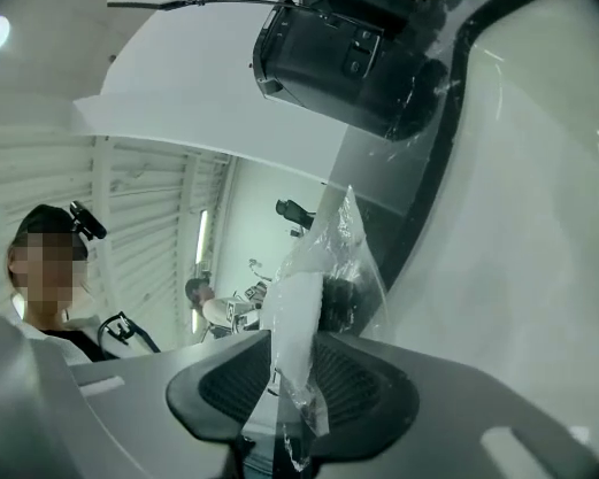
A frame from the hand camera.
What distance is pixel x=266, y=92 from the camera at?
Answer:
0.784 metres
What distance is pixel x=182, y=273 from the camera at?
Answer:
3.211 metres
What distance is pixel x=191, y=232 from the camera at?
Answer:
3.085 metres
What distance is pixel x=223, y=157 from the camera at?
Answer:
3.299 metres
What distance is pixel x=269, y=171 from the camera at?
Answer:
3.970 metres
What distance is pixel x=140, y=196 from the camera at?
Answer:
1.781 metres
